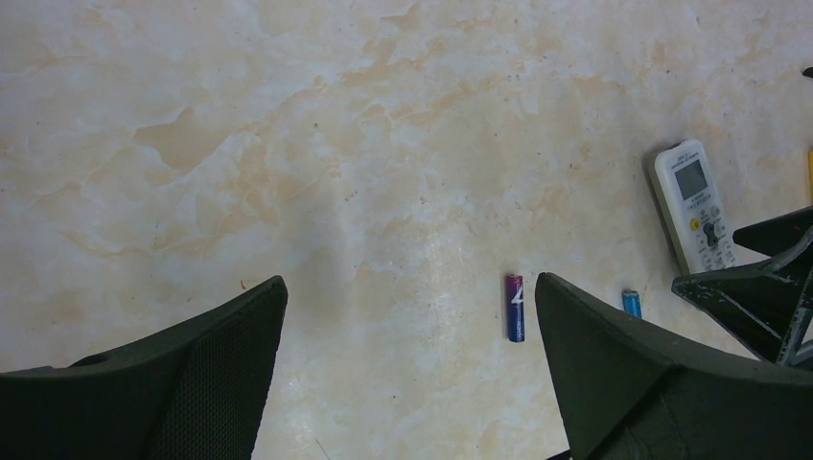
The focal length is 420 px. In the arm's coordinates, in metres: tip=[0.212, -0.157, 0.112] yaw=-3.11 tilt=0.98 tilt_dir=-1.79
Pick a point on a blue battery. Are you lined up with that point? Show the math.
Blue battery: pixel (515, 299)
Spot straight below the gripper: (354, 273)
Offset right in the image ~ 0.104 m
Offset up in the image ~ -0.018 m
Image right, in the arm's axes = (cos(yaw), sin(yaw)) = (cos(-3.11), sin(-3.11)) = (-1.000, -0.032)
Image up, in the arm's axes = (-sin(yaw), cos(yaw)) = (0.032, -1.000)
Move = offset right * image right + offset up * image up = 0.104 * (-1.000, -0.032) + (-0.018) * (0.032, -1.000) = (-0.105, 0.015) m
Goal = tip + move = (0.212, -0.157) + (-0.105, 0.015) = (0.107, -0.142) m
Distance to move = sqrt((-0.105)**2 + 0.015**2) = 0.106 m
Lined up (within 0.02 m)? 0.106 >= 0.02, so no
